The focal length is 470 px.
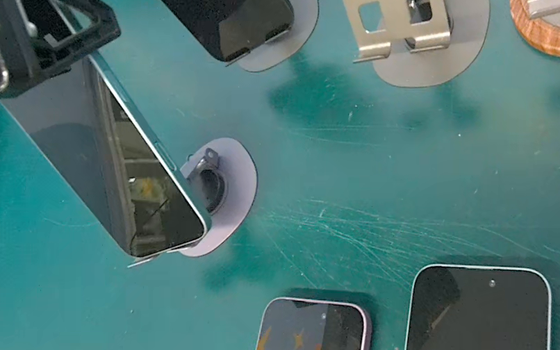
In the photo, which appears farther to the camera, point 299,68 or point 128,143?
point 299,68

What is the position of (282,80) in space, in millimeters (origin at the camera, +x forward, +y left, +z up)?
(373, -7, 67)

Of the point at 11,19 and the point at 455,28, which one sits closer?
the point at 11,19

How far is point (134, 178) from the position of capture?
30.1 cm

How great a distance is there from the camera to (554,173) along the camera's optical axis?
0.220 meters

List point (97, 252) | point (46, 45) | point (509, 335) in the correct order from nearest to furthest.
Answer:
1. point (509, 335)
2. point (46, 45)
3. point (97, 252)

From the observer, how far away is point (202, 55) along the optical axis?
1.464 feet

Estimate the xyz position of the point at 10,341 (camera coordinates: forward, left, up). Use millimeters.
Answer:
(444, 211, -130)

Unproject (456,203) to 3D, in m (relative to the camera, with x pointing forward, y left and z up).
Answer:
(0.248, -0.100, -0.014)

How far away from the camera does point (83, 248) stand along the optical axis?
436mm

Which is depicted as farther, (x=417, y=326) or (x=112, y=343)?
(x=112, y=343)

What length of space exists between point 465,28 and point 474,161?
0.091 meters

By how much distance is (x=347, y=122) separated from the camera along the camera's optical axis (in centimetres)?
31.9

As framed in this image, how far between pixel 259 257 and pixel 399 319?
0.109m

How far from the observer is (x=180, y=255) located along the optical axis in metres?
0.364

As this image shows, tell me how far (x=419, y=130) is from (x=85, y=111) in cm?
18.7

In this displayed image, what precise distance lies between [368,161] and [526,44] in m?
0.117

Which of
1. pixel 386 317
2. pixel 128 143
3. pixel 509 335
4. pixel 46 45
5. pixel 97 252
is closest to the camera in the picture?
pixel 509 335

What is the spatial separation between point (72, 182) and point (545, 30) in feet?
0.957

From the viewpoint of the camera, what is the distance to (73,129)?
29.9 centimetres

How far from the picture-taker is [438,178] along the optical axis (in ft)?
0.856

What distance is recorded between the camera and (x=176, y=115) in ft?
1.422

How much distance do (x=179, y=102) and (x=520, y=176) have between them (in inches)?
11.79
